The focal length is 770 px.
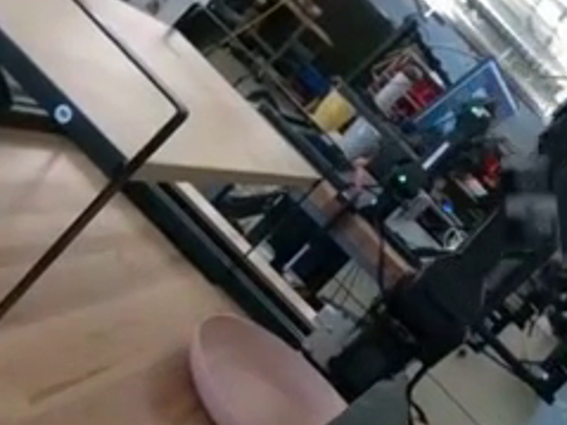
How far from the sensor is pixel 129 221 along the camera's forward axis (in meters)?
0.752

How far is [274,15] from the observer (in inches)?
176.45

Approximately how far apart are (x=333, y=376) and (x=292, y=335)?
0.058 metres

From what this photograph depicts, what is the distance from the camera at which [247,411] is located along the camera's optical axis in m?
0.604

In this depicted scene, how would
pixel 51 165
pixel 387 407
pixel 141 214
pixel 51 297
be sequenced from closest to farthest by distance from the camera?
pixel 387 407 → pixel 51 297 → pixel 51 165 → pixel 141 214

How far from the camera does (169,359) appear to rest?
587 mm

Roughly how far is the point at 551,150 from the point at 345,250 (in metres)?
1.396

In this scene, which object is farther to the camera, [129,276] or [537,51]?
[537,51]

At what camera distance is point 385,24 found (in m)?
4.300

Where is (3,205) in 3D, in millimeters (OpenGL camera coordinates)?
(-195, 3, -598)

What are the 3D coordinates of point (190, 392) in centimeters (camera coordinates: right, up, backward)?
(-6.5, -13.1, -56.9)

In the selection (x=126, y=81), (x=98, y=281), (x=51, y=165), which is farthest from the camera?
(x=51, y=165)

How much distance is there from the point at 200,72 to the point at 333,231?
3.818ft

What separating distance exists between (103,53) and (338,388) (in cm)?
44.0

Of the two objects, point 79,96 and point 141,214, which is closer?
point 79,96

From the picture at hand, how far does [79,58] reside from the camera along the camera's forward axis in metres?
0.415

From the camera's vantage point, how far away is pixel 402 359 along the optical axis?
29.89 inches

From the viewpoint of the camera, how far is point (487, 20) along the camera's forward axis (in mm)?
4290

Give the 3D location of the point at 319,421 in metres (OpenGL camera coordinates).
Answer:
(0.032, -0.185, -0.674)

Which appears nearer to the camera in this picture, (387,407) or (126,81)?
(387,407)

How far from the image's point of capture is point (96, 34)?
47.1cm

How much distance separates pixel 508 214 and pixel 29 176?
15.60 inches

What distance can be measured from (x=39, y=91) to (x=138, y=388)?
0.760 ft
